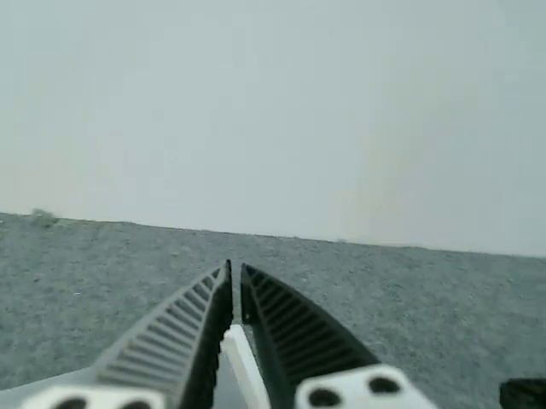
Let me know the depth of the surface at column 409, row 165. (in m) 0.469
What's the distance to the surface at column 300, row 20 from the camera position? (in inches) 15.9
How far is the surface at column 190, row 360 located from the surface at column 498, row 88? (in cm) 46.9
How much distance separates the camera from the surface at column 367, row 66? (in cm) 42.0
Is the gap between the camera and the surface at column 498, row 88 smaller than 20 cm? nope
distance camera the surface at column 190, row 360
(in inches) 3.3
